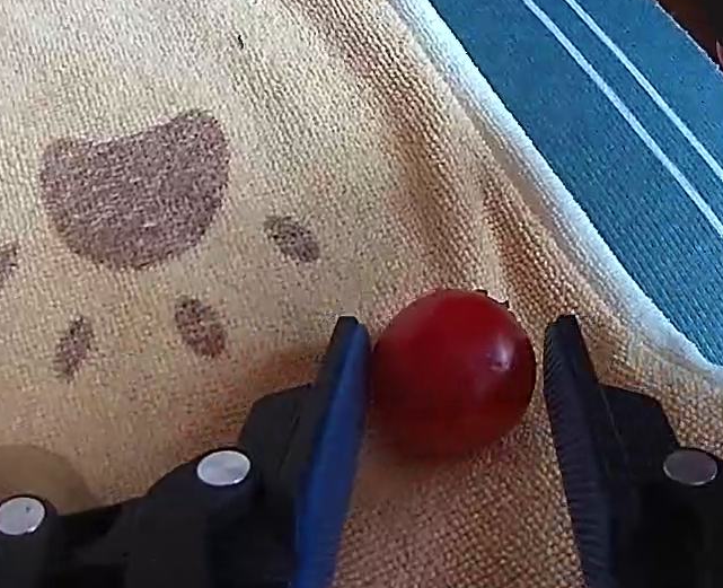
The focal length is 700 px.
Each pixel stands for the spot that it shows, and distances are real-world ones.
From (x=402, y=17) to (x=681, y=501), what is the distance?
0.14 m

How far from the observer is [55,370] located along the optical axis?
12.4 cm

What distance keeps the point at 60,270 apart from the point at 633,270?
129 millimetres

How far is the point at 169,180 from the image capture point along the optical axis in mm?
144

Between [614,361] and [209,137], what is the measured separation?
0.10 meters

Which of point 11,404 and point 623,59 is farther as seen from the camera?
point 623,59

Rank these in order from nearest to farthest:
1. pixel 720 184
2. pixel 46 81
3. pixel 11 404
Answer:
pixel 11 404 → pixel 46 81 → pixel 720 184

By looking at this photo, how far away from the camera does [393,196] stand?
151 mm

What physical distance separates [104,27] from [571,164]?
124 millimetres

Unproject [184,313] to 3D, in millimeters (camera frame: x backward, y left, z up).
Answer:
(-133, 35, -5)

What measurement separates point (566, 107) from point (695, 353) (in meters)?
0.08

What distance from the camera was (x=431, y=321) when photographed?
0.385 feet

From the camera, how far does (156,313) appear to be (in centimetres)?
13.3

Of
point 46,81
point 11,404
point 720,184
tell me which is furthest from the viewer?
point 720,184

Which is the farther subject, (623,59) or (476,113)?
(623,59)

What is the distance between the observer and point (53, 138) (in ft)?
0.47

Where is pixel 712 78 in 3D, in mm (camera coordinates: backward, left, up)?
(-190, -110, 65)

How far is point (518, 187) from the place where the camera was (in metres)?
0.15

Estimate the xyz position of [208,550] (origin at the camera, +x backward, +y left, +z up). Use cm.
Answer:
(-7.3, 1.7, -2.9)

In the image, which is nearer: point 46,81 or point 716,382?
point 716,382

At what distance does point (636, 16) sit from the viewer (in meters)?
0.20

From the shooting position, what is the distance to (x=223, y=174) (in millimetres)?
147

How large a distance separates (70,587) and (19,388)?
58 millimetres
